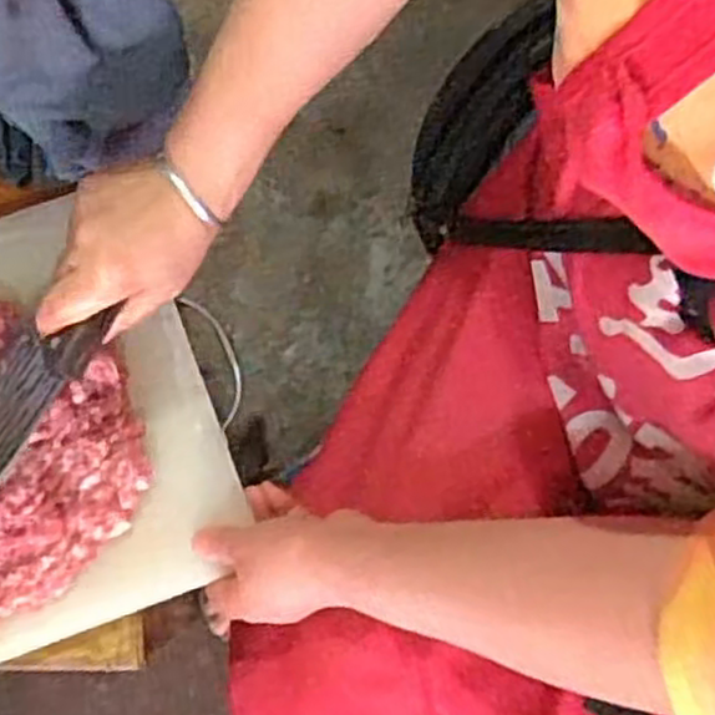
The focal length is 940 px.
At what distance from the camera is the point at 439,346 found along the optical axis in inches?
21.34

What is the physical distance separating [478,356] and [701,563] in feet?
0.57

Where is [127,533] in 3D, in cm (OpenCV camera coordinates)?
(-14.4, 10.9, 57.4)

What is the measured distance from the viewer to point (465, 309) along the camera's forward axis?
536 mm

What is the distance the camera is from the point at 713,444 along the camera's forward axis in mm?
403

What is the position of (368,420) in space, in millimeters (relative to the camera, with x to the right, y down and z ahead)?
(4, 38, 588)

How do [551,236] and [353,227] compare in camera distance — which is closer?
[551,236]

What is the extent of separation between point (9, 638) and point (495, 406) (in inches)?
12.62

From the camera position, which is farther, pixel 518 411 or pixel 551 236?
pixel 518 411

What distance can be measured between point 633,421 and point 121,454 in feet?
0.97

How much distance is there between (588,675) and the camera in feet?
1.38

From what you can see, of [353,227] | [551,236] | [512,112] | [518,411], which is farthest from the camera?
[353,227]

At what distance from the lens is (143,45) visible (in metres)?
0.54

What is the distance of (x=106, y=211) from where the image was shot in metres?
0.49

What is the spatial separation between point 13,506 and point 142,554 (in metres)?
0.09

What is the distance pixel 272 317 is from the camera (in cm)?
103.3

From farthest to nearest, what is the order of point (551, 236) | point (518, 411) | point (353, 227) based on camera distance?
point (353, 227)
point (518, 411)
point (551, 236)

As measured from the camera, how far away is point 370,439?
57.8 cm

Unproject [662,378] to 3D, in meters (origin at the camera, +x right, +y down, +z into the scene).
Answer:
(0.122, 0.008, 0.402)

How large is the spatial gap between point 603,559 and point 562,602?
0.083ft

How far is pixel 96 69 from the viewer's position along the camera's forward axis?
53.4cm

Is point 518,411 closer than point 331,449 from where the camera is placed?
Yes

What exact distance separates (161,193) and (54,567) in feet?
0.77
